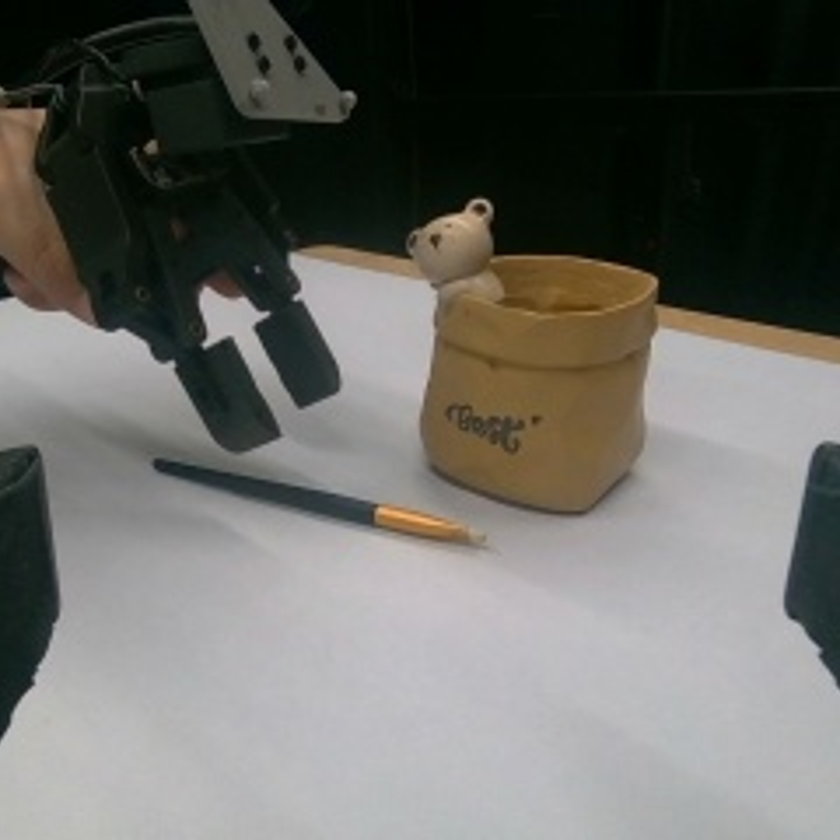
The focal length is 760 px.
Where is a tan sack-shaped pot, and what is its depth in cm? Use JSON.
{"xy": [533, 400], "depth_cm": 25.8}
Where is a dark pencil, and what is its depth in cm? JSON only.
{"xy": [404, 519], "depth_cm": 26.9}
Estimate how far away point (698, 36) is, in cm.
172.2
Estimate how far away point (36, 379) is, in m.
0.439
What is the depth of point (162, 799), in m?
0.177
